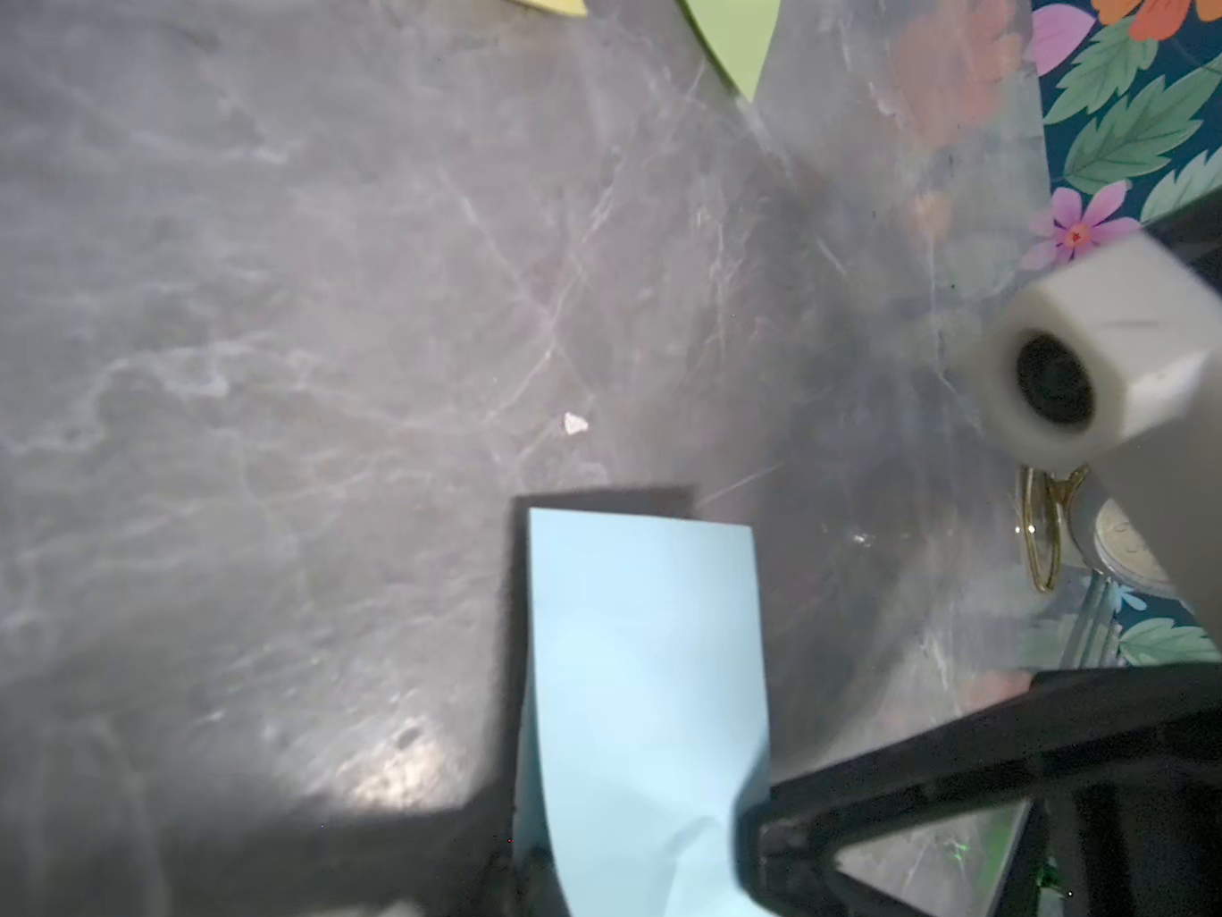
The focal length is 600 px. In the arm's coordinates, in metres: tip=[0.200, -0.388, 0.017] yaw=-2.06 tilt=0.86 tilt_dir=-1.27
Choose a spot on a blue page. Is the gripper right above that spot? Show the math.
Blue page: pixel (649, 668)
Where the gripper would land: (530, 879)
Gap right in the image ≈ 0.023 m
Gap up in the image ≈ 0.029 m
Image right, in the arm's axes = (cos(yaw), sin(yaw)) = (cos(-2.06), sin(-2.06)) = (-0.470, -0.883)
Image up, in the arm's axes = (-sin(yaw), cos(yaw)) = (0.883, -0.470)
Move = gap right × image right + gap up × image up = 0.023 × (-0.470, -0.883) + 0.029 × (0.883, -0.470) = (0.015, -0.034) m
New position = tip + move = (0.200, -0.388) + (0.015, -0.034) = (0.215, -0.422) m
Length of the move = √(0.015² + (-0.034)²) = 0.037 m
Lined up (within 0.02 m)? 0.037 ≥ 0.02, so no
